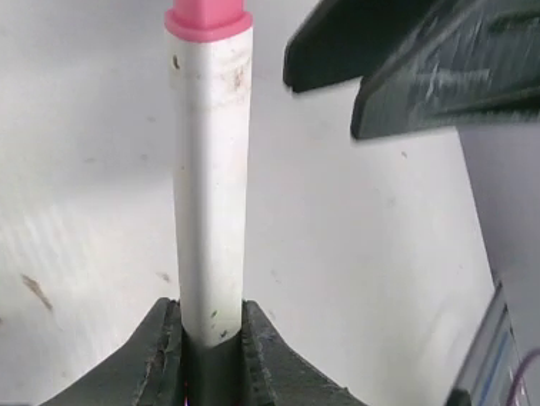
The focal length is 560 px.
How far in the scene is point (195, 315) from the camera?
107mm

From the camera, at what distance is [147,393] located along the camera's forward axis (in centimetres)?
8.2

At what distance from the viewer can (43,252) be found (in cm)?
17.2

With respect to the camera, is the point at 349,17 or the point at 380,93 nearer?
the point at 380,93

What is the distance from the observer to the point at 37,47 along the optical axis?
0.604ft

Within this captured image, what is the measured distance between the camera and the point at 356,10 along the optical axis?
0.15m

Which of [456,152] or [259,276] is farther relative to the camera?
[456,152]

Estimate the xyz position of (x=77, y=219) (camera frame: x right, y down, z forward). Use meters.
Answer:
(-0.065, 0.006, 0.185)

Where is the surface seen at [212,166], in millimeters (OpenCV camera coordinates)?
(-9, -6, 89)

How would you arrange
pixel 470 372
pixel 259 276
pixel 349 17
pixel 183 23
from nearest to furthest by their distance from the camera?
1. pixel 183 23
2. pixel 349 17
3. pixel 259 276
4. pixel 470 372

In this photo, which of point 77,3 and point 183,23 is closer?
point 183,23

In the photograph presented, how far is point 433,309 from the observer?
44.6cm

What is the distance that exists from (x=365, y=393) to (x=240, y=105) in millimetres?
285

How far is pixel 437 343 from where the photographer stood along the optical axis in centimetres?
44.4

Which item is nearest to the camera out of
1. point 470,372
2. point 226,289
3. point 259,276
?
point 226,289

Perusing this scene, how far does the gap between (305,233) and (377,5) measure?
0.552 ft

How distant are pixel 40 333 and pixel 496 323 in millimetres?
535

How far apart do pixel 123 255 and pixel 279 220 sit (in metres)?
0.10

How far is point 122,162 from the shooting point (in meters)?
0.21

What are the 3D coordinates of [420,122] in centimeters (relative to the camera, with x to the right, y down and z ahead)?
(3.5, -1.9, 13.7)

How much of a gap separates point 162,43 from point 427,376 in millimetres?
312

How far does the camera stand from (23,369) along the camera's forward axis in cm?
15.9

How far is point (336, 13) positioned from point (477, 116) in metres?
0.04
